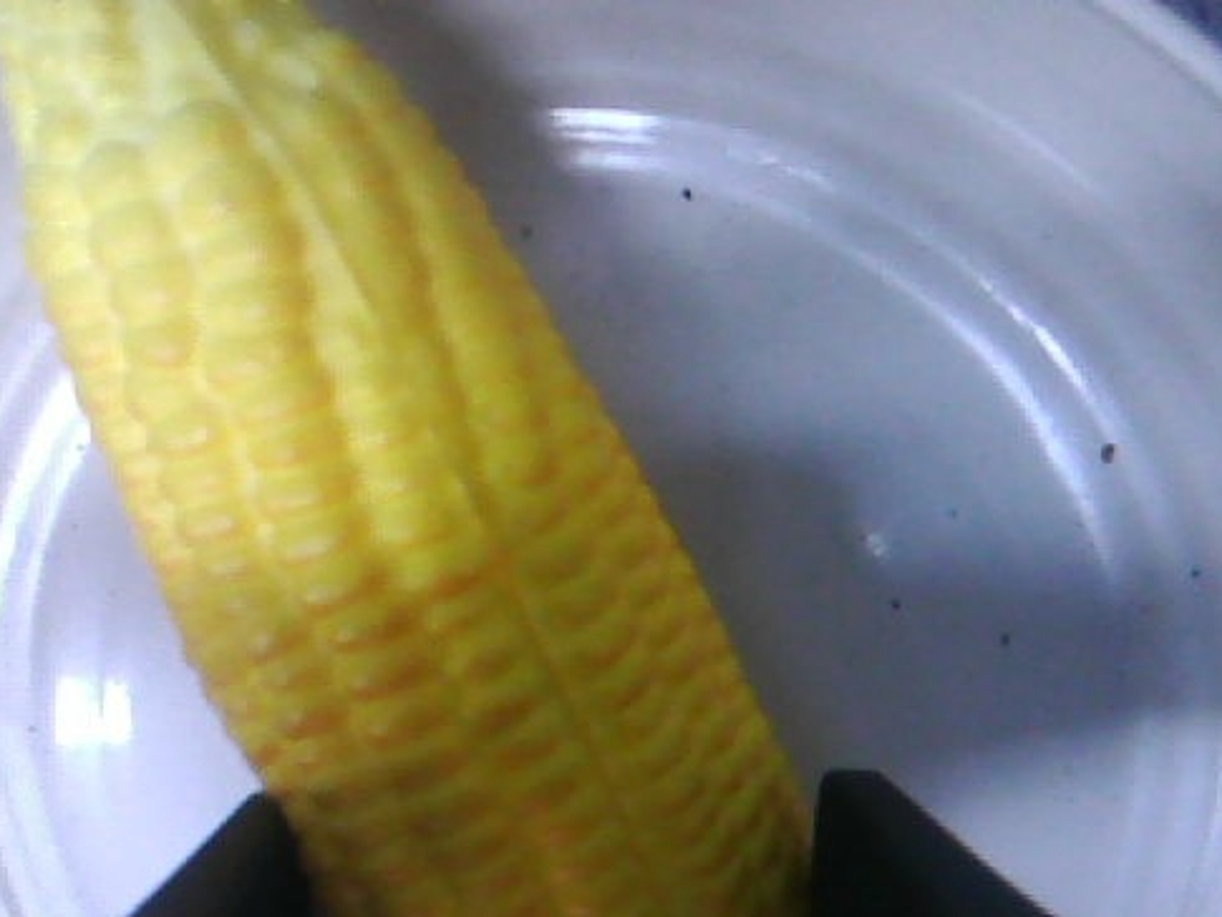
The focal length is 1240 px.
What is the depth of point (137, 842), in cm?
16.3
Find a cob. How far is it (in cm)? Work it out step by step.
Pixel: (457, 643)
Edge pixels: (217, 701), (651, 495)
Size in pixels = sqrt((651 - 217)**2 + (701 - 495)**2) = 480 px
True size ~ 4.3 cm
Distance = focal length * true size / size in pixels = 1240 * 4.3 / 480 = 11.1 cm
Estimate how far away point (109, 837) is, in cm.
16.3
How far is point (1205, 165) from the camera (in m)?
0.12
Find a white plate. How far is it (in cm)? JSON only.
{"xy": [978, 313], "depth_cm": 13.9}
